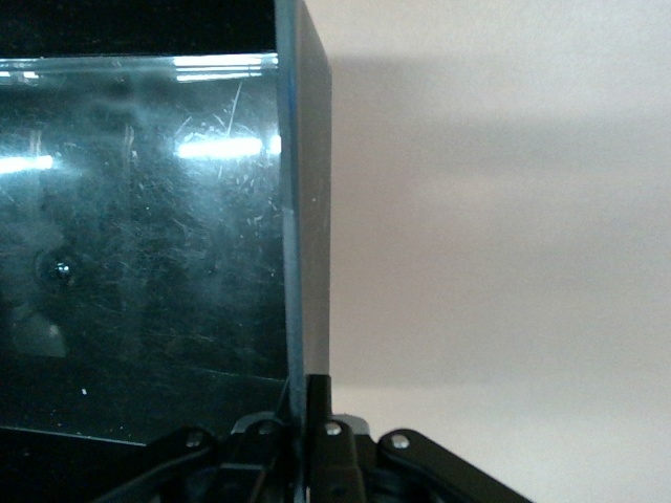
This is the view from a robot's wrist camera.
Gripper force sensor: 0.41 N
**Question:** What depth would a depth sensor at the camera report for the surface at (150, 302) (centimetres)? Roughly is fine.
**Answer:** Roughly 25 centimeters.

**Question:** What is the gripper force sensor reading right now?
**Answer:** The gripper force sensor reads 0.41 N.

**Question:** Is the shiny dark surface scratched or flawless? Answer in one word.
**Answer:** Scratched

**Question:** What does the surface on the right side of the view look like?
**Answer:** Plain, pale and off-white

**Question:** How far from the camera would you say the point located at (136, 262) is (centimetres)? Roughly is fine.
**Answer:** Looks like 24 centimeters.

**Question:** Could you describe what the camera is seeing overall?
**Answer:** A dark, glossy, scratched object with a straight raised edge fills the left side, and bright lights reflect off it. The right side is a plain pale surface with soft shadows. Black gripper parts with metal screws show at the bottom.

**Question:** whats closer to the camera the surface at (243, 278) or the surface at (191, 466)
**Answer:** That would be the surface at (191, 466).

